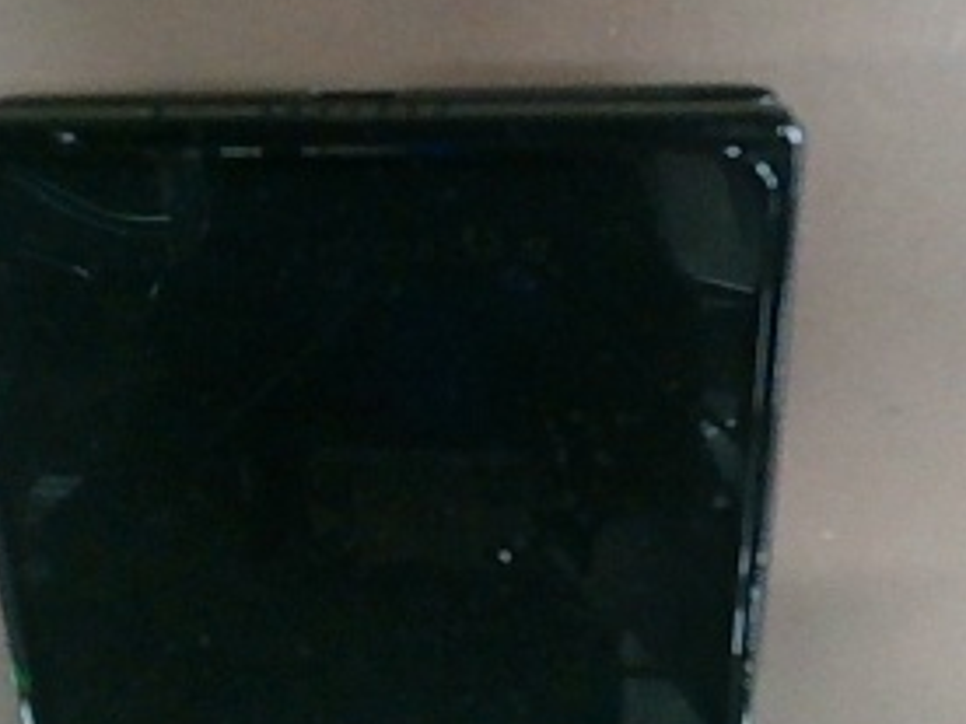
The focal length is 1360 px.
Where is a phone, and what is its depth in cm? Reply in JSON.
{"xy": [369, 400], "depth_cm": 11.8}
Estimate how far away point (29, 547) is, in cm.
12.5
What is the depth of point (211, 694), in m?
0.13
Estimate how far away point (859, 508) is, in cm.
17.0
